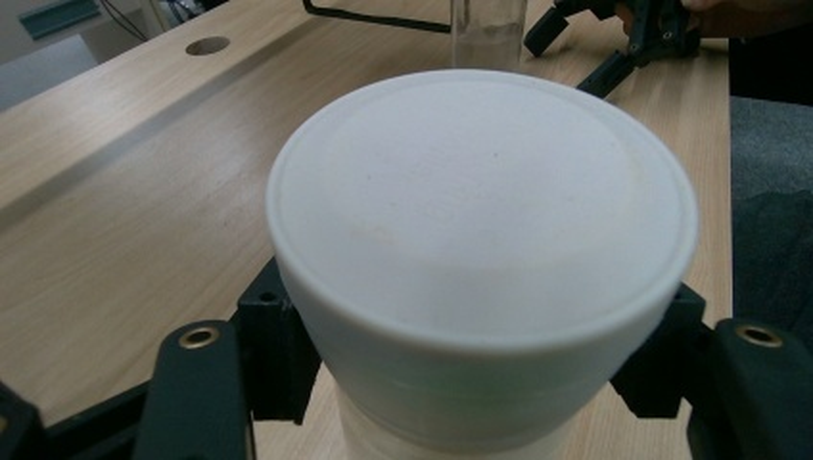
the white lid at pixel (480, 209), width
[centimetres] About 6.5 cm.
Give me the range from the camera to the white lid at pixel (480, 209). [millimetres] About 63 mm.
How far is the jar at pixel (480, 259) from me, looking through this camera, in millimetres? About 57 mm.
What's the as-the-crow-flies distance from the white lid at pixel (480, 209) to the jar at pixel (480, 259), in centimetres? About 0.9 cm.
